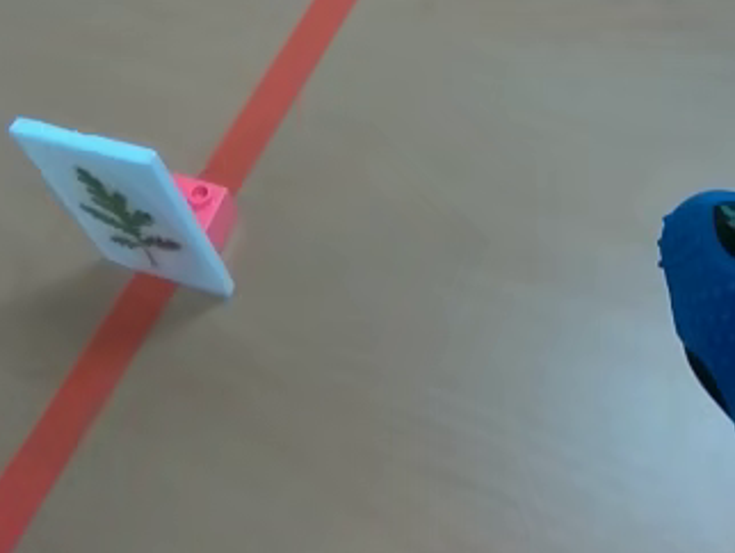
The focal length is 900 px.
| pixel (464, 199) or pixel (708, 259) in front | Pixel (708, 259) |
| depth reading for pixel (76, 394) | 34.8 cm |
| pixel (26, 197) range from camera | 39.2 cm |
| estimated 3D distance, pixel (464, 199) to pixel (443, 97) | 5.3 cm |
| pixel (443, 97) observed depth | 38.8 cm |
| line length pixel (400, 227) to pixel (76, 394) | 14.1 cm |
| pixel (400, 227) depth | 36.3 cm |
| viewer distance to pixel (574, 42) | 39.3 cm |
